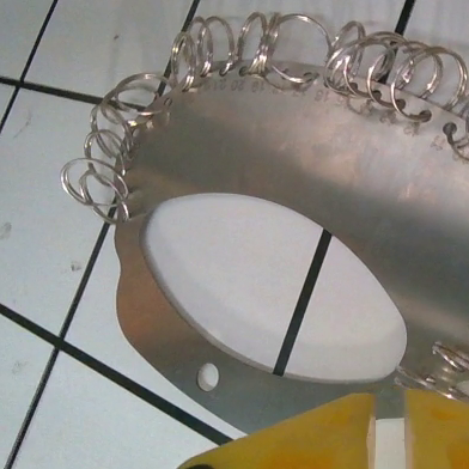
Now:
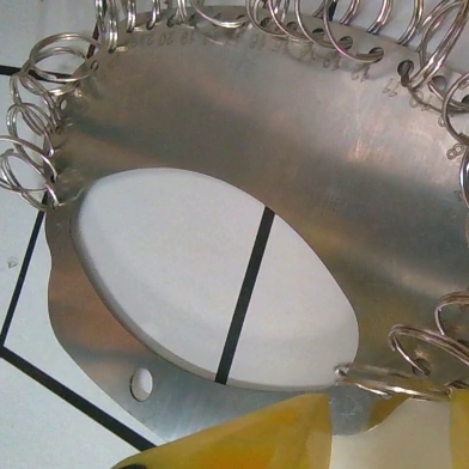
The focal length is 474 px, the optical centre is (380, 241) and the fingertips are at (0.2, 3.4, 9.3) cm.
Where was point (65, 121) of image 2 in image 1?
[137, 147]
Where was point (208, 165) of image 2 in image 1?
[273, 194]
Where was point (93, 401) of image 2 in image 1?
[156, 391]
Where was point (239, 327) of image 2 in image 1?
[296, 330]
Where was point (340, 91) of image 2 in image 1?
[394, 142]
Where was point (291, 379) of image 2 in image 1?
[344, 375]
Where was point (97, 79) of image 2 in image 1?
[170, 114]
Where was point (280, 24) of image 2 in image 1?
[343, 83]
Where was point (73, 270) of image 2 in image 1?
[142, 276]
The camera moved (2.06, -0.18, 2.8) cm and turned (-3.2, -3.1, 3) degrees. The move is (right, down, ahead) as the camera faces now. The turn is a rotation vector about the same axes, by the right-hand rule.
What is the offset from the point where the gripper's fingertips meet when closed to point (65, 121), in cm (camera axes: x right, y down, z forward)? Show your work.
In image 1: (137, 147)
Lens distortion: small
Without the rotation = (137, 147) rotated by (3.2, 3.1, -3) degrees = (161, 134)
Shift in x = 161 - 65 = 96 px
Pixels from centre = 161 - 380 = -219 px
Depth = (focal length × move right - pixels from centre × move ahead) / shift = (474 × 2.06 - (-219) × 2.8) / 96 = (976.44 - (-613.2)) / 96 = 1589.64 / 96 = 16.6 cm
Right of the camera ≈ -11.2 cm
Down from the camera ≈ -4.3 cm
Offset = (right, down, depth) - fingertips = (-11.2, -4.3, 16.6) - (0.2, 3.4, 9.3) = (-11.4, -7.7, 7.3) cm
Is that point where the fingertips would close? no
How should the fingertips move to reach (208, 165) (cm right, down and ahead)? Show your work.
In image 1: (273, 194)
Lens distortion: small
Without the rotation = (273, 194) rotated by (3.2, 3.1, -3) degrees = (296, 173)
Shift in x = 296 - 208 = 88 px
Pixels from centre = 296 - 380 = -84 px
Depth = (focal length × move right - pixels from centre × move ahead) / shift = (474 × 2.06 - (-84) × 2.8) / 88 = (976.44 - (-235.2)) / 88 = 1211.64 / 88 = 13.8 cm
Right of the camera = (x - centre x) × depth / focal length = (208 - 380) × 13.8 / 474 = -5.0 cm
Down from the camera = (y - centre y) × depth / focal length = (165 - 241) × 13.8 / 474 = -2.2 cm
Offset = (right, down, depth) - fingertips = (-5.0, -2.2, 13.8) - (0.2, 3.4, 9.3) = (-5.2, -5.6, 4.5) cm
Is that point where the fingertips would close? no
